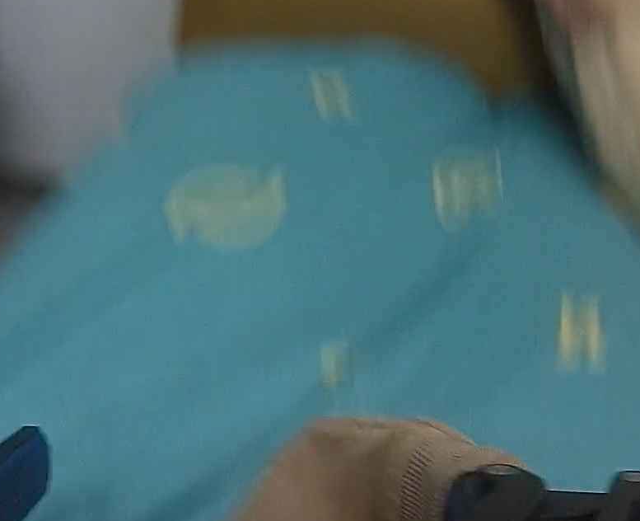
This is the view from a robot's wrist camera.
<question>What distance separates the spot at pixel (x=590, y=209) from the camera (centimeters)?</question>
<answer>33.0 centimeters</answer>
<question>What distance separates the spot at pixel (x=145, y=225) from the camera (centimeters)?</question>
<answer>23.5 centimeters</answer>
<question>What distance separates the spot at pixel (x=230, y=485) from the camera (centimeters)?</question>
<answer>15.9 centimeters</answer>
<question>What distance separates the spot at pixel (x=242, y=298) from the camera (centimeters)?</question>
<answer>21.3 centimeters</answer>
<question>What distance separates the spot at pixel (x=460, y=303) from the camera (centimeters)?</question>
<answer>23.5 centimeters</answer>
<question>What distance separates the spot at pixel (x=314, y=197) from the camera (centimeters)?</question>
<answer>26.8 centimeters</answer>
